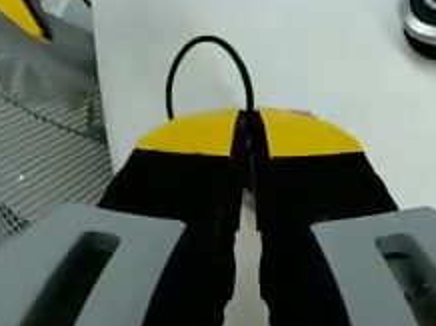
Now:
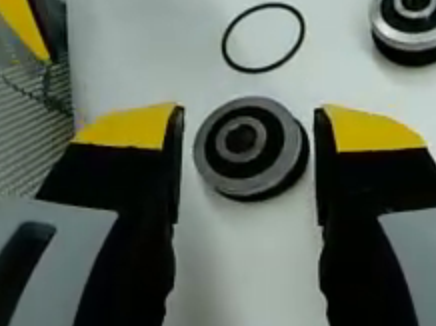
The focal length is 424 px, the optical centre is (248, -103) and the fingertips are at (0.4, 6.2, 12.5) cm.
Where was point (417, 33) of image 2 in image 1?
out of view
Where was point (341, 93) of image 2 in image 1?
[375, 95]
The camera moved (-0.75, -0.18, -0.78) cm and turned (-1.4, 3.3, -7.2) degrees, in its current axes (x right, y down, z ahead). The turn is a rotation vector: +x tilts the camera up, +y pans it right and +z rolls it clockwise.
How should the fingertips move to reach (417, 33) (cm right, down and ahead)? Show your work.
Same point in image 1: out of view, so can't triangulate
Depth by eye ≈ 15.3 cm
Right of the camera ≈ 6.7 cm
Down from the camera ≈ 5.4 cm
Offset = (right, down, depth) - fingertips = (6.7, 5.4, 15.3) - (0.4, 6.2, 12.5) = (6.3, -0.8, 2.8) cm
Would the fingertips close on that exact spot? no
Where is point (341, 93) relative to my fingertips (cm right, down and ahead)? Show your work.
Same point in image 1: (375, 95)
Lens distortion: too large to triangulate
Depth by eye ≈ 16.2 cm
Right of the camera ≈ 3.9 cm
Down from the camera ≈ 8.2 cm
Offset = (right, down, depth) - fingertips = (3.9, 8.2, 16.2) - (0.4, 6.2, 12.5) = (3.5, 2.0, 3.7) cm
Would the fingertips close on that exact spot? no
